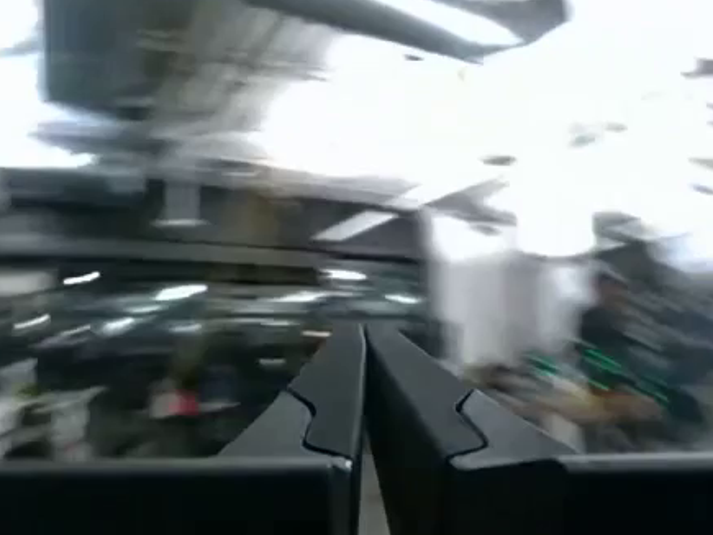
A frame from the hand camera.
Depth of the point at 394,212 from the viewer? Use m.
Answer: 4.77
Could you estimate how far the point at 584,296 is from the camera? Use m.
Answer: 3.92
Hey, which is nearer the camera, the point at 323,68 or the point at 456,302?
Answer: point at 323,68
More than 1.2 meters between the camera and the point at 113,27?
Answer: Yep.
Give me the range from the camera to the point at 487,292. Use m.
Answer: 4.22
How far does the camera sit from the point at 349,99? Use m.
Answer: 3.53
